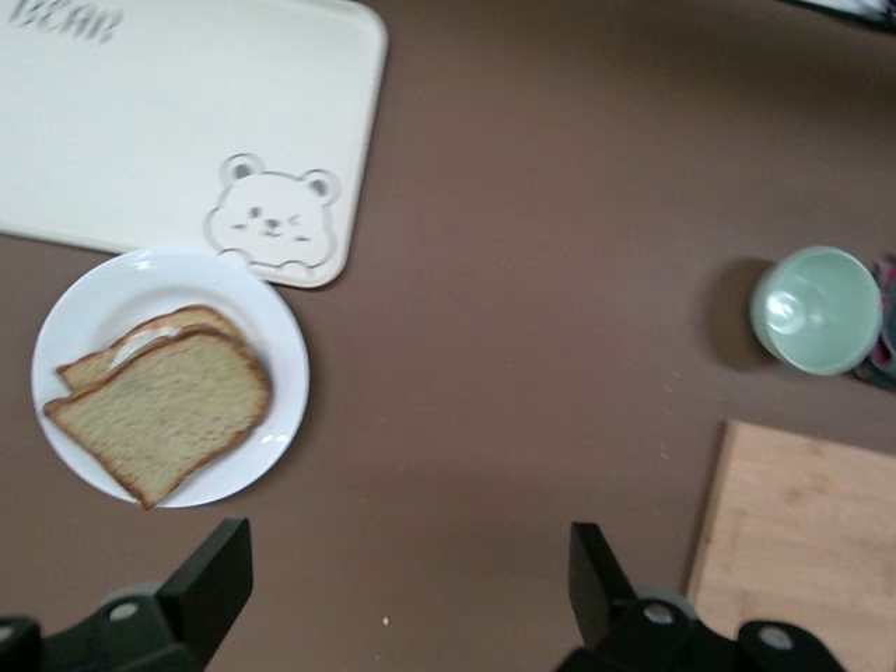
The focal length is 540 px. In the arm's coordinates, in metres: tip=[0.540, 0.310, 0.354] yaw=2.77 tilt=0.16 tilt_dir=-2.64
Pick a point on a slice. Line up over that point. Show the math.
Slice: pixel (163, 415)
Going straight down, the gripper lands at: (398, 403)
Offset right in the image ≈ -0.193 m
Offset up in the image ≈ 0.002 m
Image right, in the arm's axes = (cos(yaw), sin(yaw)) = (cos(2.77), sin(2.77)) = (-0.932, 0.363)
Image up, in the arm's axes = (-sin(yaw), cos(yaw)) = (-0.363, -0.932)
Move = offset right × image right + offset up × image up = -0.193 × (-0.932, 0.363) + 0.002 × (-0.363, -0.932) = (0.179, -0.072) m
Target = tip + move = (0.540, 0.310) + (0.179, -0.072) = (0.719, 0.238) m
Distance to move = √(0.179² + (-0.072)²) = 0.193 m
Lined up before moving (within 0.02 m)? 0.193 ≥ 0.02, so no
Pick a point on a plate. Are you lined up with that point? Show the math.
Plate: pixel (84, 315)
Going straight down, the gripper lands at: (398, 403)
Offset right in the image ≈ -0.270 m
Offset up in the image ≈ 0.086 m
Image right, in the arm's axes = (cos(yaw), sin(yaw)) = (cos(2.77), sin(2.77)) = (-0.932, 0.363)
Image up, in the arm's axes = (-sin(yaw), cos(yaw)) = (-0.363, -0.932)
Move = offset right × image right + offset up × image up = -0.270 × (-0.932, 0.363) + 0.086 × (-0.363, -0.932) = (0.220, -0.178) m
Target = tip + move = (0.540, 0.310) + (0.220, -0.178) = (0.760, 0.132) m
Distance to move = √(0.220² + (-0.178)²) = 0.283 m
Lined up (within 0.02 m)? 0.283 ≥ 0.02, so no
